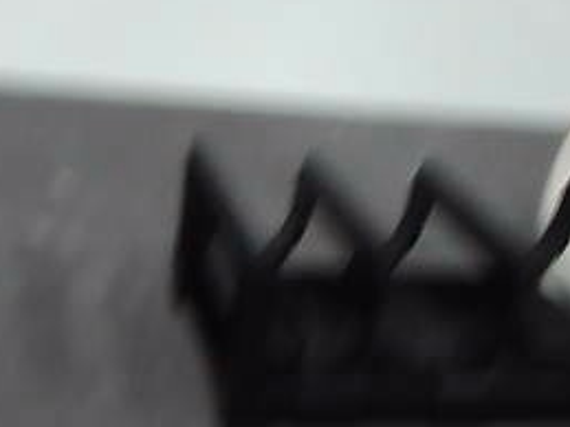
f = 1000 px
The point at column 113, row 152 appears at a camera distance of 63 cm.
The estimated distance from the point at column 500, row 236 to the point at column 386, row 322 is 6 cm.
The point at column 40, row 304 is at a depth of 43 cm.
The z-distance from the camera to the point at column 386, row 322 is 43 cm.
